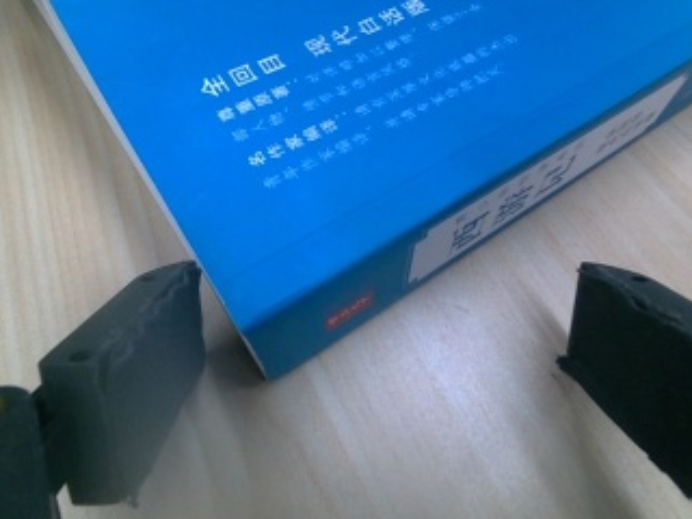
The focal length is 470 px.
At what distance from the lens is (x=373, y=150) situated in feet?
0.29

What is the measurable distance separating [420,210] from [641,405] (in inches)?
1.83

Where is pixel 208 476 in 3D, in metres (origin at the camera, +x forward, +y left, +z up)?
(0.091, 0.027, -0.042)

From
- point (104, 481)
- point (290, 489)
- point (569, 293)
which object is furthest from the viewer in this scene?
point (569, 293)

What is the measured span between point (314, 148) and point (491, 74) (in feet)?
0.14

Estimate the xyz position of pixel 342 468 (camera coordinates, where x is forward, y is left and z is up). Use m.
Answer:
(0.092, 0.001, -0.041)

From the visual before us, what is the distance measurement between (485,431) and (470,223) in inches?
1.67

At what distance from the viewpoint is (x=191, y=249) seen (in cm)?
8.2

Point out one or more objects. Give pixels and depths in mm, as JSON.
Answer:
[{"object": "book", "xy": [375, 130], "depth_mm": 92}]

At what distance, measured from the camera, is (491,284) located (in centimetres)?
11.1

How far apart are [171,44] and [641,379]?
107 millimetres

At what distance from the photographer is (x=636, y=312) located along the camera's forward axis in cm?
7.2

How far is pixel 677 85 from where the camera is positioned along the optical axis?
115 mm

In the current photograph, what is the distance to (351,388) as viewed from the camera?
0.326ft

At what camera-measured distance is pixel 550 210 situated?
121 mm

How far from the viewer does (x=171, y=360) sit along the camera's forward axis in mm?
76

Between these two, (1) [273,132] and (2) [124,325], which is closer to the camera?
(2) [124,325]

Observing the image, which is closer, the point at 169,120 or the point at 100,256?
the point at 169,120
